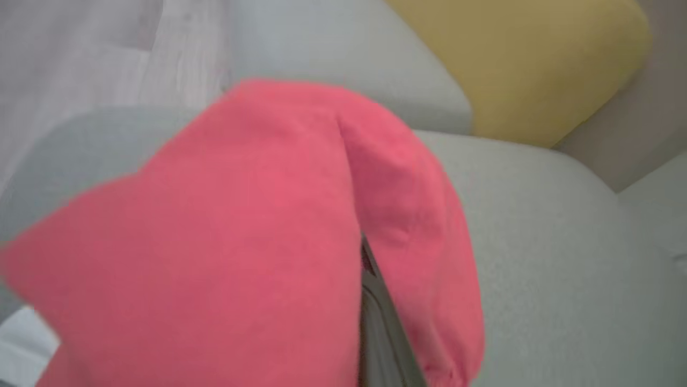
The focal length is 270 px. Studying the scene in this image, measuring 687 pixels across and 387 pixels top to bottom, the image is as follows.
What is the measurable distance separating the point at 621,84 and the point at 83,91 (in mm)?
1487

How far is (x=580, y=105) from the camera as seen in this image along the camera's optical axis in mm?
641

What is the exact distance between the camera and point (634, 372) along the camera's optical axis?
33.3 centimetres

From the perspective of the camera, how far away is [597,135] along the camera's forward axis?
69.0 cm

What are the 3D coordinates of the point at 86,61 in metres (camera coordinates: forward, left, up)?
(0.889, 0.888, 0.454)

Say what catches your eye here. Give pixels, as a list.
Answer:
- yellow cushion [537, 64]

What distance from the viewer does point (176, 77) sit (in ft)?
2.977

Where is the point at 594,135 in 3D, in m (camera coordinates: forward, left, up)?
(0.694, -0.661, 0.152)

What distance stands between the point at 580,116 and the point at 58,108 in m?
1.405

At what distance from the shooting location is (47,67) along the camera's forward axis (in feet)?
2.651

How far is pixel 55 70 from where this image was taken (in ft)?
2.668

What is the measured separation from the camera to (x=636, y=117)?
2.033ft

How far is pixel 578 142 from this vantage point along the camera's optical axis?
72.8 cm
